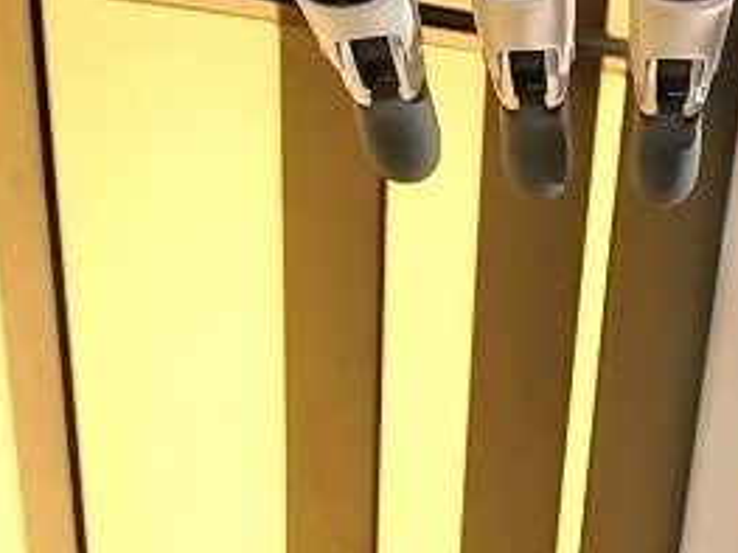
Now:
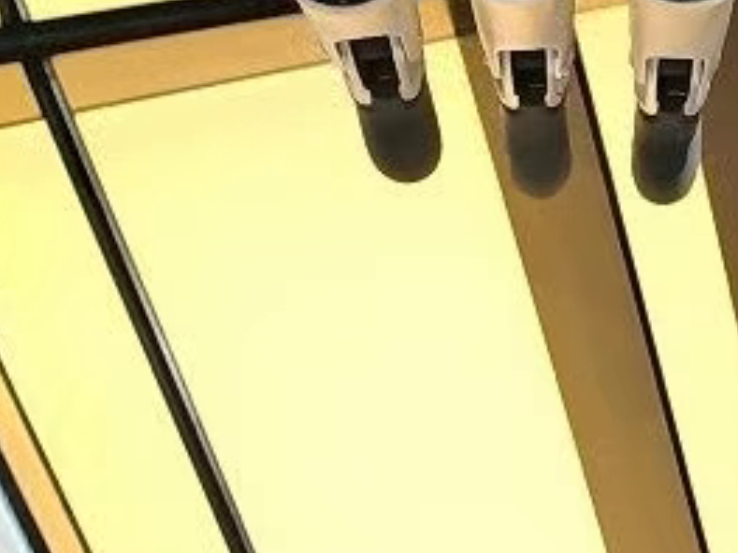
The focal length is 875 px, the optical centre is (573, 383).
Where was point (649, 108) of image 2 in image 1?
on the gripper
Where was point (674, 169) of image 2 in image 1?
on the gripper
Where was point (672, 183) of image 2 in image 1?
on the gripper
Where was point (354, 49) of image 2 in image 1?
on the gripper
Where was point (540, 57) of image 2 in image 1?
on the gripper
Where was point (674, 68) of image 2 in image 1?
on the gripper
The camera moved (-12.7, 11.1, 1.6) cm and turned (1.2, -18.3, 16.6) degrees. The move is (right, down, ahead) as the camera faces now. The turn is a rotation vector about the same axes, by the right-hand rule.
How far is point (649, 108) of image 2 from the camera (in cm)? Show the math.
Match in image 1: it moves with the camera, so can't triangulate
Estimated depth ≈ 17.3 cm
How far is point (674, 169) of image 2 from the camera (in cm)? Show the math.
Match in image 1: it moves with the camera, so can't triangulate
Estimated depth ≈ 19.0 cm
